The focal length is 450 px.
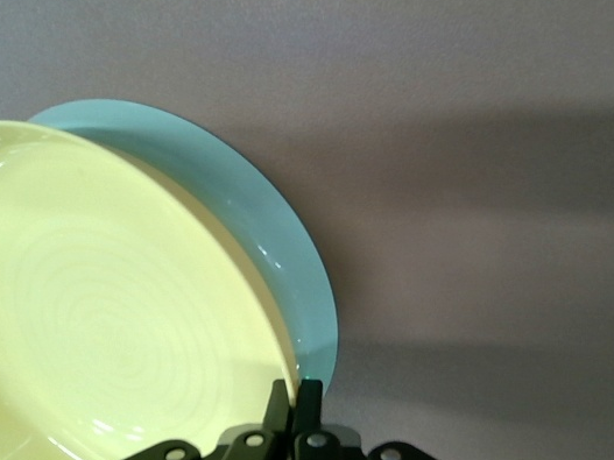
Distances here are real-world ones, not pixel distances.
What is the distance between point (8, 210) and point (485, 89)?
0.182 m

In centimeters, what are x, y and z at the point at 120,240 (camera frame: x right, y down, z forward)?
(-7.0, 0.4, 17.4)

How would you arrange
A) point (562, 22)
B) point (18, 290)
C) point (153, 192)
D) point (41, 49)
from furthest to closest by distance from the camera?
point (18, 290) → point (41, 49) → point (153, 192) → point (562, 22)

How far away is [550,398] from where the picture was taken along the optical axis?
16.8 centimetres

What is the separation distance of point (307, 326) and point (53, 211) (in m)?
0.108

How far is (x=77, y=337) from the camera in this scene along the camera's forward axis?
204 millimetres

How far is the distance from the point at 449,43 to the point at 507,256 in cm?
7.3

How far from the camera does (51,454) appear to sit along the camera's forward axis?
221 mm

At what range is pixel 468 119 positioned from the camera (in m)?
0.140

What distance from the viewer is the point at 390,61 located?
5.56 inches

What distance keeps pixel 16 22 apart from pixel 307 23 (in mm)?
114

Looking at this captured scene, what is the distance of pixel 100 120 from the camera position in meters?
0.179

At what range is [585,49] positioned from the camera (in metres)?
0.124

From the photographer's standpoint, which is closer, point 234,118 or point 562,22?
point 562,22

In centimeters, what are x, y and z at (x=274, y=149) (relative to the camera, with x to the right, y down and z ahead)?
(-1.2, -2.9, 16.5)

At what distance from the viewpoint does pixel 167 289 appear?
0.176m

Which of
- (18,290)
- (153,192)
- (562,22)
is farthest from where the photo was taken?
(18,290)

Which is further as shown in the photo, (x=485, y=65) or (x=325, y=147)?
(x=325, y=147)

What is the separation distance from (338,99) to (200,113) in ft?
0.171

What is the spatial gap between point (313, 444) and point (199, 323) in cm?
7.8

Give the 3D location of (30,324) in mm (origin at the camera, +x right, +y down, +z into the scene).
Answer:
(-126, 43, 210)

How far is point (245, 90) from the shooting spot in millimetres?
160

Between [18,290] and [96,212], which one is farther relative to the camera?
[18,290]
